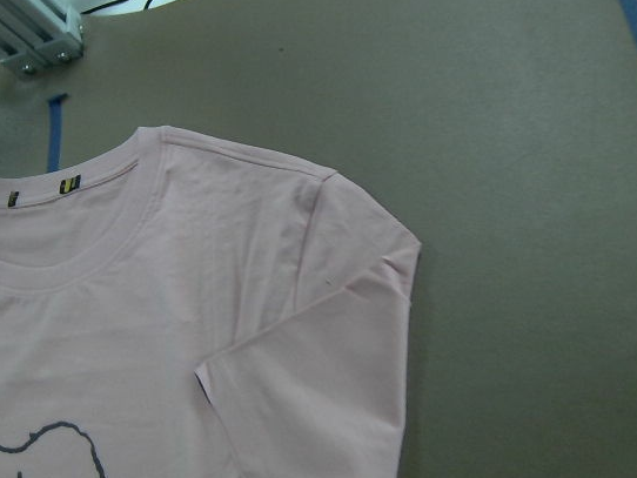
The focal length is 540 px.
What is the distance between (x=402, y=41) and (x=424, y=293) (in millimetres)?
169

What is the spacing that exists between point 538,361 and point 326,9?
270 mm

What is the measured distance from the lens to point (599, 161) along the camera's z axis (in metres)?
0.290

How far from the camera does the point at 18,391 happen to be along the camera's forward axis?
1.169ft

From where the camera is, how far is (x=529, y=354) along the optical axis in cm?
27.1

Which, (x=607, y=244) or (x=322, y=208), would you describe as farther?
(x=322, y=208)

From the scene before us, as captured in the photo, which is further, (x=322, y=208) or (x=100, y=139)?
(x=100, y=139)

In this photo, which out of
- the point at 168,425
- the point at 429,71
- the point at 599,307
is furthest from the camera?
the point at 429,71

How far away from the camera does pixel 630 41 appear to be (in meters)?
0.306

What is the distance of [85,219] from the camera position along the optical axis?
385 mm

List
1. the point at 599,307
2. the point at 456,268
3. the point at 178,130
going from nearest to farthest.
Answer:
1. the point at 599,307
2. the point at 456,268
3. the point at 178,130

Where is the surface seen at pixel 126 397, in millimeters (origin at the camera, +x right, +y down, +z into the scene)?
(-115, 95, 331)

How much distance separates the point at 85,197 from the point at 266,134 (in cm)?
13.9

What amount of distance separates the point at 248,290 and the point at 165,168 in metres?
0.113

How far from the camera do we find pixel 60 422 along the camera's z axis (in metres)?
0.340

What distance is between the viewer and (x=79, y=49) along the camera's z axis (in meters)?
0.427

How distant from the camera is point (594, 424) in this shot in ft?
0.831

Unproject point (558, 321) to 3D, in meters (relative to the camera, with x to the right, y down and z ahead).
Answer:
(0.122, 0.042, 0.272)

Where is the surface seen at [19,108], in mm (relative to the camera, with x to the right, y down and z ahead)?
(-239, -104, 441)

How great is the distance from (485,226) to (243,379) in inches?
6.34

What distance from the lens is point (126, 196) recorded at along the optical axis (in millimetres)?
380

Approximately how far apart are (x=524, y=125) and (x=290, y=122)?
14.6 centimetres

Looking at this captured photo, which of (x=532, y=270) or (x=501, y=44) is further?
(x=501, y=44)
